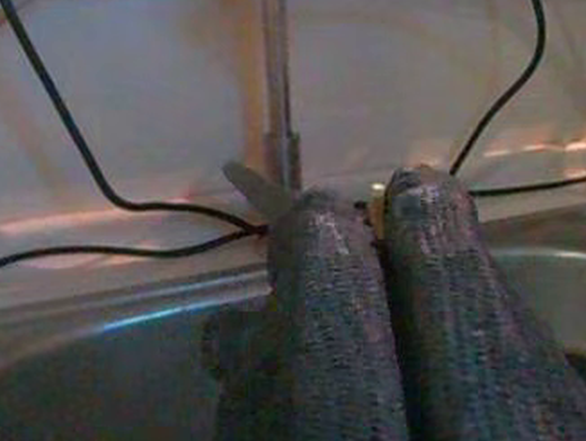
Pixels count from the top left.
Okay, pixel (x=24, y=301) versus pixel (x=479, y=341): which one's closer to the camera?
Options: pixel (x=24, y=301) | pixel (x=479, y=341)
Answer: pixel (x=479, y=341)
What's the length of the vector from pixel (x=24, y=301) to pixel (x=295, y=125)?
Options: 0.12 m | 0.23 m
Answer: 0.23 m
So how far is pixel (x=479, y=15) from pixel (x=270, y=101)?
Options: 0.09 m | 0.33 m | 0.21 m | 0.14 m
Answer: 0.21 m
